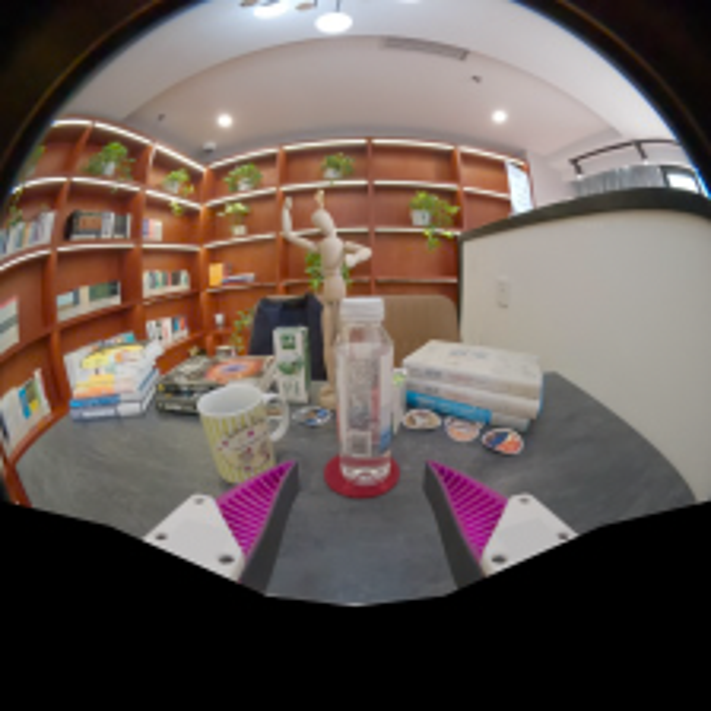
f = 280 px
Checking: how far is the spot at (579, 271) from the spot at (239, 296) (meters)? 2.801
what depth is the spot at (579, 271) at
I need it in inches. 18.1
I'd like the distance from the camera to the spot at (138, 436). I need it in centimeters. 33.9
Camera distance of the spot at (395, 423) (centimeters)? 38.6
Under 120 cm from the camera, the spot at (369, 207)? No
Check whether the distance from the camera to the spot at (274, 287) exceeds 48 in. Yes
